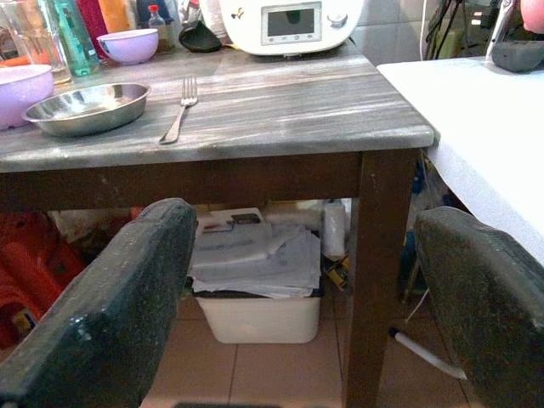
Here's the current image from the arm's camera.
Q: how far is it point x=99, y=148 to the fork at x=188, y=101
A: 16 cm
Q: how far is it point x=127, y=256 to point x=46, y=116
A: 49 cm
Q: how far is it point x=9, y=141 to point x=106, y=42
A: 44 cm
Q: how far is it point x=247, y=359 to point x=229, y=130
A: 74 cm
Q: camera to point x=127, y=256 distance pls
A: 7 cm
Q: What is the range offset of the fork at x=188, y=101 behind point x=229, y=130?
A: 10 cm
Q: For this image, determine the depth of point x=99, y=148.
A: 39 cm
